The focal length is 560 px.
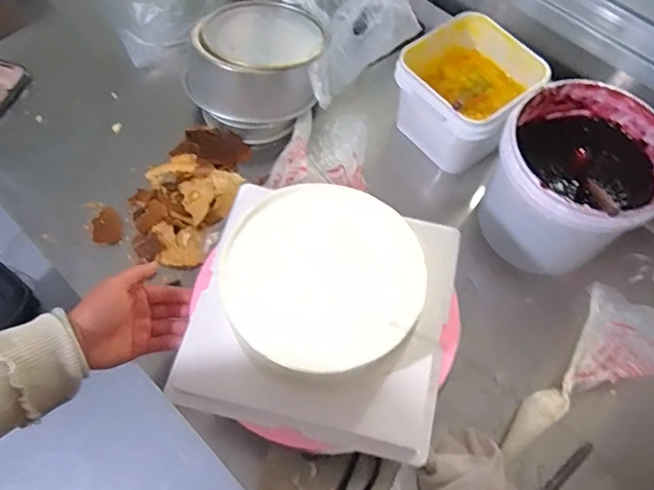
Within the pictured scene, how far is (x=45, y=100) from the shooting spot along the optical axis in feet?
2.985

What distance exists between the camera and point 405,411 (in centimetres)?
55.6

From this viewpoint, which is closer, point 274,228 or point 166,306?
point 274,228

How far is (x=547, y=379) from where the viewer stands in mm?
700

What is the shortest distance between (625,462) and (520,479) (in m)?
0.319

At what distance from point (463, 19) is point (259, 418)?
629mm

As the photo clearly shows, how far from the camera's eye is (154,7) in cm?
91.1

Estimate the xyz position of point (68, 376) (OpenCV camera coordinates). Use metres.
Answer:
(-0.249, 0.126, 0.539)

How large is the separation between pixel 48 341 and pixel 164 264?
26.1 cm

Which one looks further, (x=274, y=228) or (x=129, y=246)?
(x=129, y=246)

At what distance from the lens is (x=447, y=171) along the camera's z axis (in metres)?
0.860

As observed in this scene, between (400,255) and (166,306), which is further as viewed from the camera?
(166,306)

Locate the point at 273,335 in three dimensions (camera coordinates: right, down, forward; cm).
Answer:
(-5.1, 8.5, 52.5)

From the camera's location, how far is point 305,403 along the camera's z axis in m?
0.556

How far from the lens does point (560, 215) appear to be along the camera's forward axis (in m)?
0.625

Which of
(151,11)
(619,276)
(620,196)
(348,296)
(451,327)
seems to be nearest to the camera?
(348,296)

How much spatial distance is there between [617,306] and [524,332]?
12.1 centimetres

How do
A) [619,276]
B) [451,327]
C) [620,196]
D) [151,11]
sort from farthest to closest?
[151,11] > [619,276] > [620,196] > [451,327]

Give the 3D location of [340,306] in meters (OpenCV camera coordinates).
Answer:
(0.013, 0.058, 0.527)

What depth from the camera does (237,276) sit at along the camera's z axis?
1.817 feet

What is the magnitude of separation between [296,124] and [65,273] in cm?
39.8

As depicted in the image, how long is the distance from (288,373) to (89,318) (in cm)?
20.7

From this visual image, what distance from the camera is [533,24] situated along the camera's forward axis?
917 millimetres
